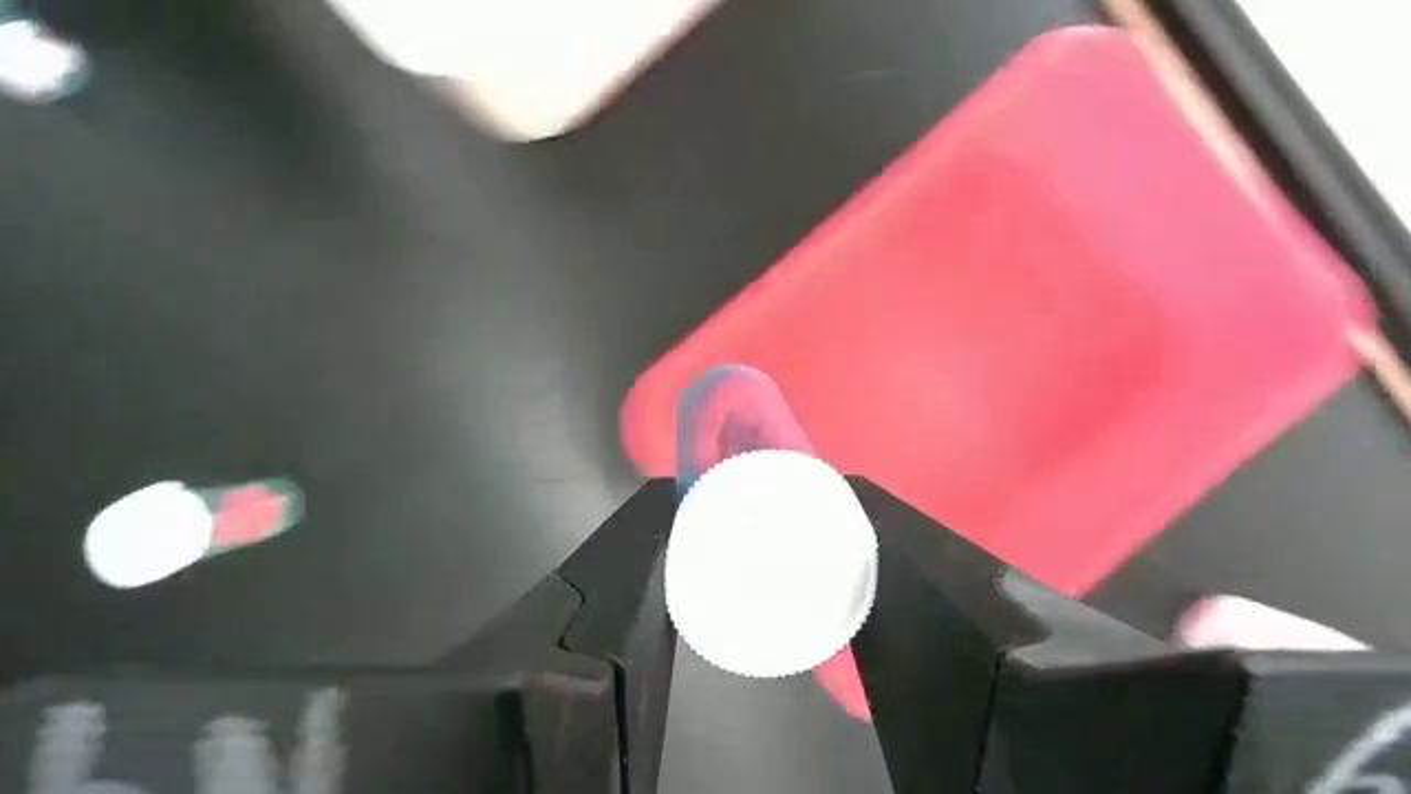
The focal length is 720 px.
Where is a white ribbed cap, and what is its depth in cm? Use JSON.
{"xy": [772, 550], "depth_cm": 8.2}
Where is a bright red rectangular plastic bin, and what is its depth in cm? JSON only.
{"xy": [1041, 334], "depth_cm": 26.2}
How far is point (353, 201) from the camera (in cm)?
27.6
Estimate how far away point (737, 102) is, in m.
0.272
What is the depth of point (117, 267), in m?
0.279
